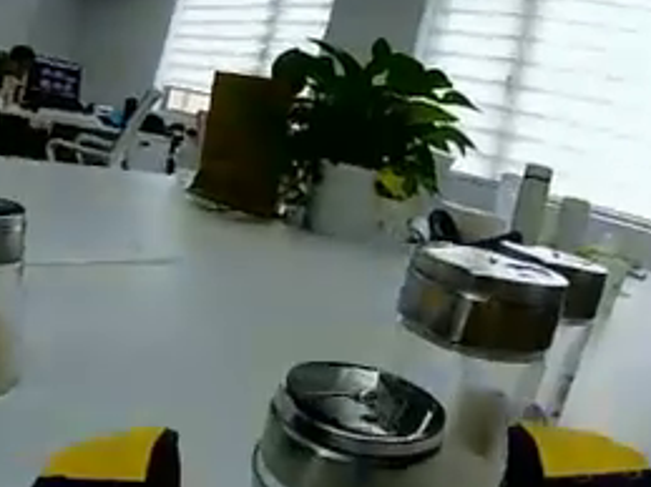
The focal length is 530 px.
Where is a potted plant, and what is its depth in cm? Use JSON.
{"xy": [373, 124], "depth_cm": 91.0}
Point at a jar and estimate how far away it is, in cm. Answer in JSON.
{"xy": [350, 438], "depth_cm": 10.0}
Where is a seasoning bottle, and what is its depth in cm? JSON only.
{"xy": [478, 312], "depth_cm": 14.5}
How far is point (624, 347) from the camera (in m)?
0.557
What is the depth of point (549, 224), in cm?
110.0
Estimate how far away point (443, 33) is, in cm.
266.1
